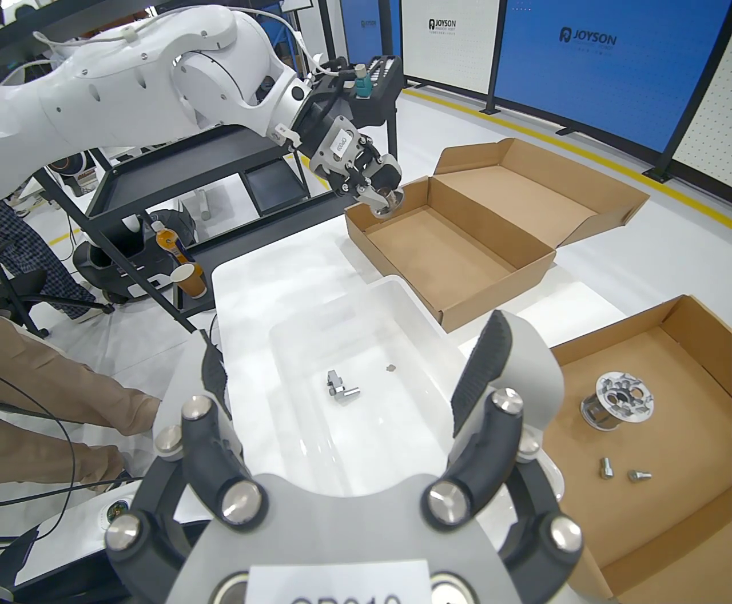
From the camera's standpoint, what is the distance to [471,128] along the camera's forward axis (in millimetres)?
1993

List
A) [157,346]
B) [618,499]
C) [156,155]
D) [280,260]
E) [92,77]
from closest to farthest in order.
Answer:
[92,77] → [618,499] → [280,260] → [156,155] → [157,346]

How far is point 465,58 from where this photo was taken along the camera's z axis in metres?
1.861

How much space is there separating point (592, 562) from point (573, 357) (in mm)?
225

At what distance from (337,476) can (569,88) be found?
2189mm

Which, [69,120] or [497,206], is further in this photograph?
[497,206]

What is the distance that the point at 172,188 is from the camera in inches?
27.22

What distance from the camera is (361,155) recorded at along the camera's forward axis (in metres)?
0.368

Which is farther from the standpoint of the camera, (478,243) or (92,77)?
(478,243)

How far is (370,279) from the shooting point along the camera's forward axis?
0.497 m

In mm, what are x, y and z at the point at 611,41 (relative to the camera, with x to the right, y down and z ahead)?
(1238, -1273, 1148)

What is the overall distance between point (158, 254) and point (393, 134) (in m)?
1.211

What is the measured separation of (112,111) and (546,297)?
595 mm

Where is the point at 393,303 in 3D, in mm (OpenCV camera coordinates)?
(53, 8, 429)

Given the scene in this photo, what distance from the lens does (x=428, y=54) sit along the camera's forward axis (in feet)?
6.884

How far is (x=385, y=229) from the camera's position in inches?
22.90

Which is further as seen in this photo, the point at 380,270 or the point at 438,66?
the point at 438,66

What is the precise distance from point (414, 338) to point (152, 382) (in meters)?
1.300

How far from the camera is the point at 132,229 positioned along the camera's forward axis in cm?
128.3

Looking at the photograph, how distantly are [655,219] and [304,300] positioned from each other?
5.992 ft

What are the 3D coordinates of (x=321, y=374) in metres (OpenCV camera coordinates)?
(-0.055, 0.111, 0.402)

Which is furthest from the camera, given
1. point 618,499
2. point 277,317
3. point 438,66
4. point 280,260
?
point 438,66

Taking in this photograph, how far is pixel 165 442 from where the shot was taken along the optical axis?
0.072 m
